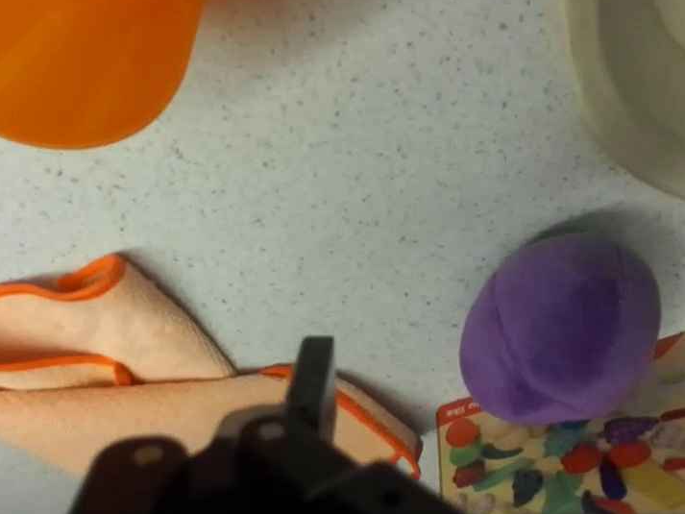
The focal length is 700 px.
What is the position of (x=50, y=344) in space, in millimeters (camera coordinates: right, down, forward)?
(-136, 41, 338)

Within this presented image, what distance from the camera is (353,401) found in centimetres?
33.4

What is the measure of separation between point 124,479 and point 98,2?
7.01 inches

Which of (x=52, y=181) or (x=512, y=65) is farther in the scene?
(x=52, y=181)

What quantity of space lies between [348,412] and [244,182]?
12.4 cm

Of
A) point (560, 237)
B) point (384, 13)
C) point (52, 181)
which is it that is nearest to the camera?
point (384, 13)

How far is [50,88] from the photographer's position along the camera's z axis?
199 mm

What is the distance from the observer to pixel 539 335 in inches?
9.67

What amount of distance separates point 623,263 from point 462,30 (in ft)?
0.322

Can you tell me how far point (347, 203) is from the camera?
0.283 m

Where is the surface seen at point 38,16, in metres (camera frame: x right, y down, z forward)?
(-0.088, -0.070, 0.214)

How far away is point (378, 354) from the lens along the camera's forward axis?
333 millimetres

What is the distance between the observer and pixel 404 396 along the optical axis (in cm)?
34.9

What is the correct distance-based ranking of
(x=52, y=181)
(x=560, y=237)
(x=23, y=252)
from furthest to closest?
(x=23, y=252)
(x=52, y=181)
(x=560, y=237)

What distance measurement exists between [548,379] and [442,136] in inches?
3.79

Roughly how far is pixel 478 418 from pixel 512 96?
157mm

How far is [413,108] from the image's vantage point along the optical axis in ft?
0.838

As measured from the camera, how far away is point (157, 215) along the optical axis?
295 mm

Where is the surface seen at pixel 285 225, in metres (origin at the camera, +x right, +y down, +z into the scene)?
(-0.023, -0.013, 0.292)

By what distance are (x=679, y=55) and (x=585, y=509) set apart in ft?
0.558

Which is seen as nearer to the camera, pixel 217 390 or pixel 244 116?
pixel 244 116

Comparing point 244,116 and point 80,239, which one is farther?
point 80,239

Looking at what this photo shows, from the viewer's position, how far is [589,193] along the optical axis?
0.886 feet
